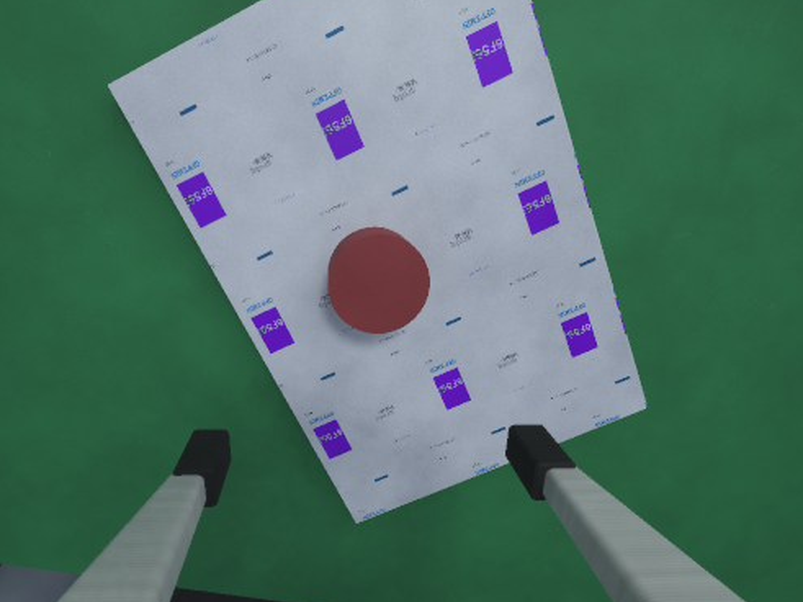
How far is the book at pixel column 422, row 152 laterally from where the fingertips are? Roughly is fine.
Right: 3 centimetres.
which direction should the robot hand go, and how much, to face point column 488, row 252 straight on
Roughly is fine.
Right: 6 centimetres, up: 3 centimetres.
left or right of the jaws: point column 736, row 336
Right.
